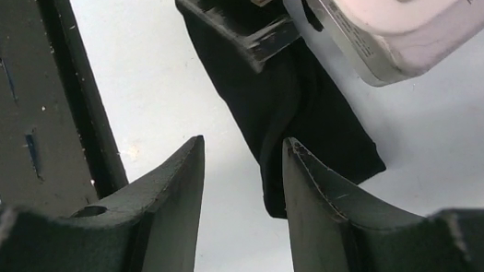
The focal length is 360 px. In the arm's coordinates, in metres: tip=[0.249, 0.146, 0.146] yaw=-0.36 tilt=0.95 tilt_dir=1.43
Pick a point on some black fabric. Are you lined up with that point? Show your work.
Black fabric: pixel (291, 100)
Going straight down, the gripper lands at: (294, 131)
Gap right in the image ≈ 0.001 m
Gap up in the image ≈ 0.024 m
Image right, in the arm's axes = (cos(yaw), sin(yaw)) = (cos(-0.36), sin(-0.36)) = (0.936, -0.352)
Image up, in the arm's axes = (-sin(yaw), cos(yaw)) = (0.352, 0.936)
Move = gap right × image right + gap up × image up = 0.001 × (0.936, -0.352) + 0.024 × (0.352, 0.936) = (0.009, 0.022) m
Target = tip + move = (0.249, 0.146) + (0.009, 0.022) = (0.258, 0.168) m
Distance to move = √(0.009² + 0.022²) = 0.024 m
Lined up (within 0.02 m)? 0.024 ≥ 0.02, so no
